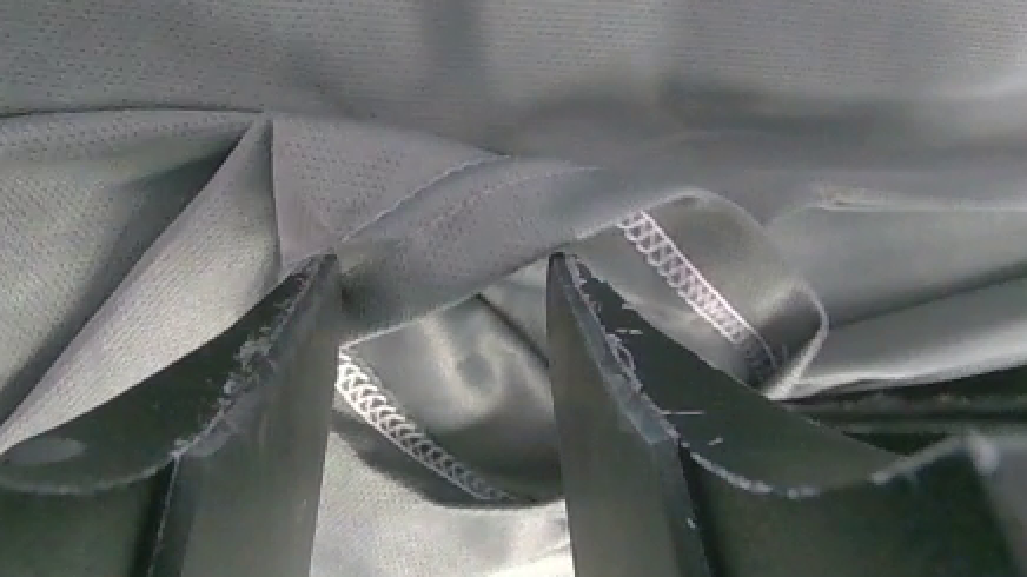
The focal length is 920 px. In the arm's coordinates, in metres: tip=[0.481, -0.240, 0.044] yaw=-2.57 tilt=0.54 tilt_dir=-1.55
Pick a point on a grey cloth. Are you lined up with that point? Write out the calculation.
Grey cloth: at (109, 1)
Where the gripper would land: (431, 262)
Offset right in the image ≈ -0.045 m
Offset up in the image ≈ 0.042 m
Image right, in the arm's axes = (cos(yaw), sin(yaw)) = (cos(-2.57), sin(-2.57)) = (-0.841, -0.541)
Image up, in the arm's axes = (-sin(yaw), cos(yaw)) = (0.541, -0.841)
Move = offset right · image right + offset up · image up = -0.045 · (-0.841, -0.541) + 0.042 · (0.541, -0.841) = (0.061, -0.011) m
Goal = tip + move = (0.481, -0.240) + (0.061, -0.011) = (0.542, -0.251) m
Distance to move = √(0.061² + (-0.011)²) = 0.062 m
Lined up (within 0.02 m)? 0.062 ≥ 0.02, so no
